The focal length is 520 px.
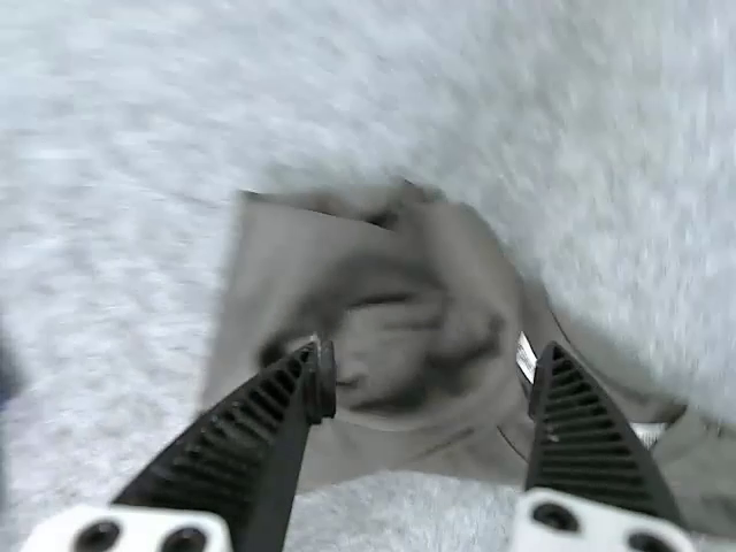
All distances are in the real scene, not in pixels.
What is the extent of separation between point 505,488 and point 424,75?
212mm

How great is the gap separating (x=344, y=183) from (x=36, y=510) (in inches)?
8.83

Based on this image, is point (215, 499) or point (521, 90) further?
point (521, 90)

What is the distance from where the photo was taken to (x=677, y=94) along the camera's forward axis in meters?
0.25

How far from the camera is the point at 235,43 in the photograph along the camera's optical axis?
230 millimetres

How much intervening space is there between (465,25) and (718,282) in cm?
18.1

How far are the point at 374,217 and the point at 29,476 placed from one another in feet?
0.70

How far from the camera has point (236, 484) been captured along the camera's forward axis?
3.40 inches

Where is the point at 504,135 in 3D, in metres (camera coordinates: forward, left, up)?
(0.246, -0.071, 0.063)

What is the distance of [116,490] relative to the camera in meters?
0.26

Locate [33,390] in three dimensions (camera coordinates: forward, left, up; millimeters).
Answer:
(251, 152, -58)

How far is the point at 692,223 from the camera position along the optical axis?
0.26m

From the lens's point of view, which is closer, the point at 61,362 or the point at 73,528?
the point at 73,528

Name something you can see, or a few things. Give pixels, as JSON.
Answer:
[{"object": "bunched cloth", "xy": [404, 322]}]

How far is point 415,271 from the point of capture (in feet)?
0.75

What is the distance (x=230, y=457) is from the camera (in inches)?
3.60

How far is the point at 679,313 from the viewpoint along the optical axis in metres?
0.27
